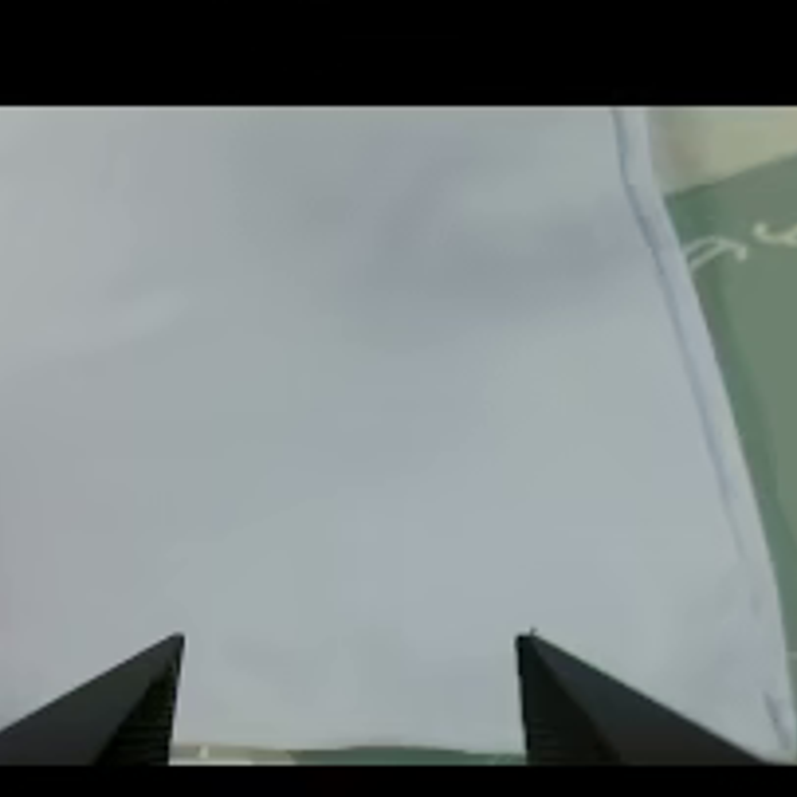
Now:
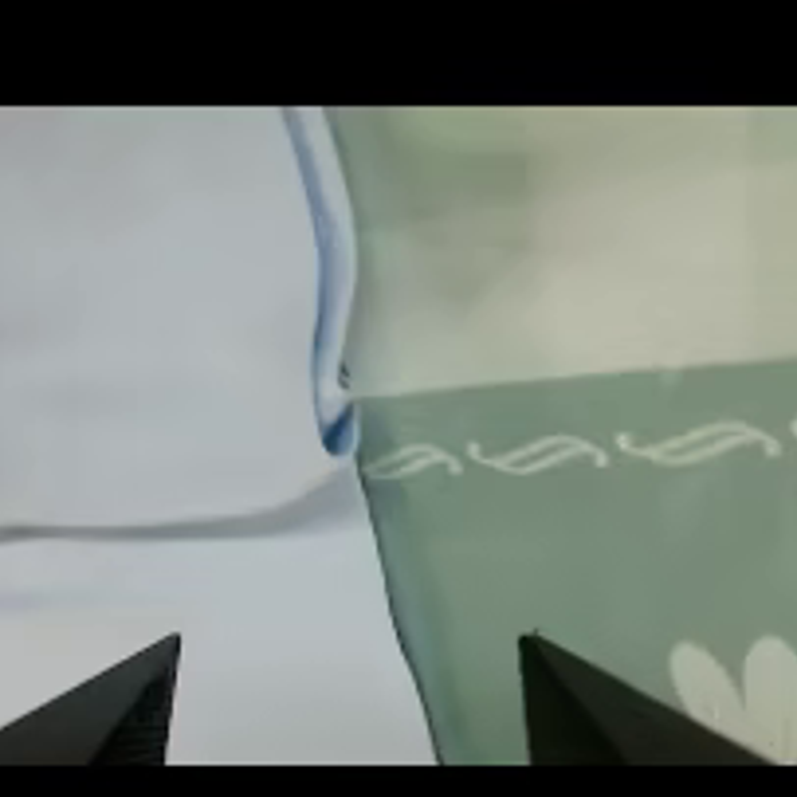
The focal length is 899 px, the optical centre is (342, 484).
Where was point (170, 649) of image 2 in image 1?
on the gripper
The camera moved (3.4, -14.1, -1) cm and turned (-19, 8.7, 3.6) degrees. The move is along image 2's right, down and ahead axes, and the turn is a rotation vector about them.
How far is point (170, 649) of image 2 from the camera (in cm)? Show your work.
Same point in image 1: it moves with the camera, so can't triangulate
Depth ≈ 18.7 cm
